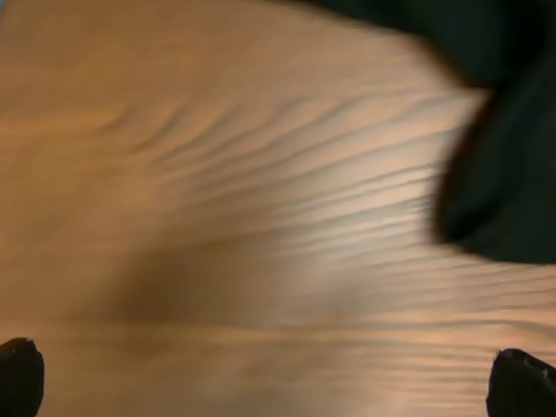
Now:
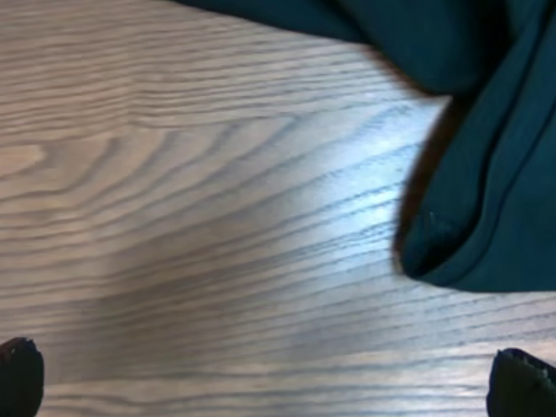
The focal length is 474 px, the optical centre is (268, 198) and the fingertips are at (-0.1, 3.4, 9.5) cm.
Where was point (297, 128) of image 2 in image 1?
[349, 108]
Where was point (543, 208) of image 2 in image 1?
out of view
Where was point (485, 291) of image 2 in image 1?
[507, 261]
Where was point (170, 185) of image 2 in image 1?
[231, 151]
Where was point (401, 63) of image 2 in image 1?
[449, 53]
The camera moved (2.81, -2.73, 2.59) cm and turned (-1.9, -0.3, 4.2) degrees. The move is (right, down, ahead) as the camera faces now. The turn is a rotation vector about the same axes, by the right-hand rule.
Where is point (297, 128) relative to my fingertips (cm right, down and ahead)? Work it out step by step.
Same point in image 1: (349, 108)
Lens distortion: small
With the camera's turn undone = (349, 108) rotated by (1.9, 0.3, -4.2) degrees = (345, 86)
Disparity in x = 345 − 297 = 48 px
Pixels from centre = 345 − 268 = 77 px
Depth = (focal length × move right − pixels from centre × move ahead) ÷ disparity = (474 × 2.81 − 77 × 2.59) ÷ 48 = (1331.94 − 199.43) ÷ 48 = 1132.51 ÷ 48 = 23.6 cm
Right of the camera = (x − centre x) × depth ÷ focal length = (297 − 268) × 23.6 ÷ 474 = 1.4 cm
Down from the camera = (y − centre y) × depth ÷ focal length = (128 − 198) × 23.6 ÷ 474 = -3.5 cm
Offset = (right, down, depth) − fingertips = (1.4, -3.5, 23.6) − (-0.1, 3.4, 9.5) = (1.5, -6.9, 14.1) cm
Between the fingers? no
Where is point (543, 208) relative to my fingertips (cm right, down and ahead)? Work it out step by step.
Same point in image 1: out of view, so can't triangulate
Depth ≈ 19.6 cm
Right of the camera = (x − centre x) × depth ÷ focal length = (543 − 268) × 19.6 ÷ 474 = 11.4 cm
Down from the camera = (y − centre y) × depth ÷ focal length = (208 − 198) × 19.6 ÷ 474 = 0.4 cm
Offset = (right, down, depth) − fingertips = (11.4, 0.4, 19.6) − (-0.1, 3.4, 9.5) = (11.5, -3.0, 10.1) cm
Between the fingers? no
